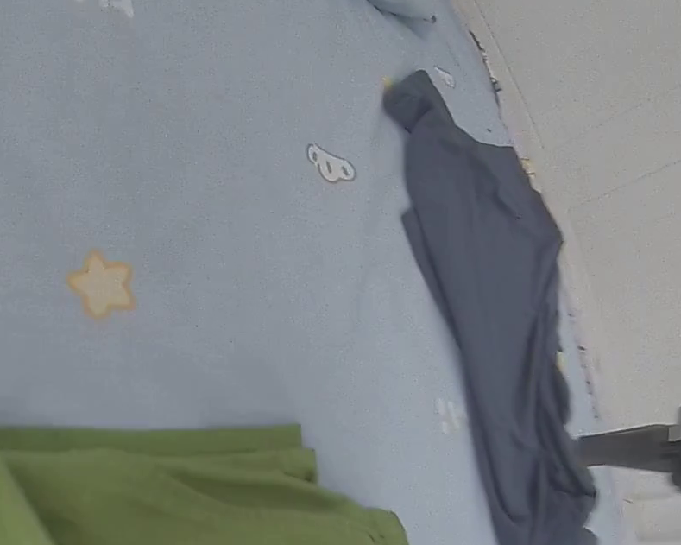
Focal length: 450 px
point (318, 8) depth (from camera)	52.9cm
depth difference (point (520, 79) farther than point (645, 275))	24.1cm
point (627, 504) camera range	59.2cm
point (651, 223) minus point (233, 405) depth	42.7cm
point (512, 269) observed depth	60.0cm
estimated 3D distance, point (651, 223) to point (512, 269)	31.1cm
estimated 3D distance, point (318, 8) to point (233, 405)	49.1cm
